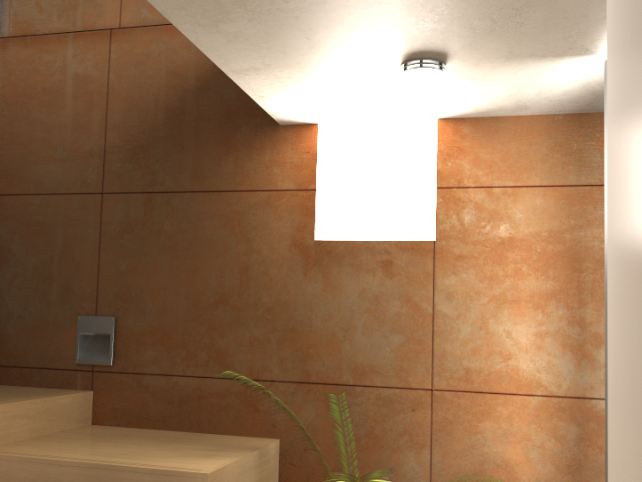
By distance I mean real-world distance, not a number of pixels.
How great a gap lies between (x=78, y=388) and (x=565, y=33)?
9.77 feet

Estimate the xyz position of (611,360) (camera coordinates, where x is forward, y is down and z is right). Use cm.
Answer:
(205, 30, 74)

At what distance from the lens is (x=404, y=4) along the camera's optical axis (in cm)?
255

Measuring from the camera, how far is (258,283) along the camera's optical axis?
158 inches

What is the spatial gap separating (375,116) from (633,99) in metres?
2.22

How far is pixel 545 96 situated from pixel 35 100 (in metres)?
2.78

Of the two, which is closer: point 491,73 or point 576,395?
point 491,73

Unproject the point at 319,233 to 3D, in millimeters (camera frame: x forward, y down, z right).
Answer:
(4086, -39, -11)

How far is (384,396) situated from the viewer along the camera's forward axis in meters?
3.82

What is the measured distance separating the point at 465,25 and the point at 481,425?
6.20 ft

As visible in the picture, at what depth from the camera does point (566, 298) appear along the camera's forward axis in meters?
3.69

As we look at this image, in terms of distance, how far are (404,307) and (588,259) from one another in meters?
0.87

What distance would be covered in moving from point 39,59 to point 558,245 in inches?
118

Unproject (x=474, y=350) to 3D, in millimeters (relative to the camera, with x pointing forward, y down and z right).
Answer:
(3755, 518, 722)

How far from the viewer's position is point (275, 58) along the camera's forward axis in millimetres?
3076

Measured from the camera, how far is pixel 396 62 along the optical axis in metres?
3.11

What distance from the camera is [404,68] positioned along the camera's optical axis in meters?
3.11

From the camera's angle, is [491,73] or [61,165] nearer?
[491,73]

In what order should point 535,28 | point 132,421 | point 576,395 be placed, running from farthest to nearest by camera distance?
point 132,421
point 576,395
point 535,28

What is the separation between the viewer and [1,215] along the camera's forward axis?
4407mm

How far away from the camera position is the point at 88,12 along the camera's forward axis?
454 centimetres

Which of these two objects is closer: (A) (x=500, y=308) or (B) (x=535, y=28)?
(B) (x=535, y=28)

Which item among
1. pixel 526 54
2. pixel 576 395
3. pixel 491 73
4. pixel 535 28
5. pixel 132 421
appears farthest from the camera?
pixel 132 421
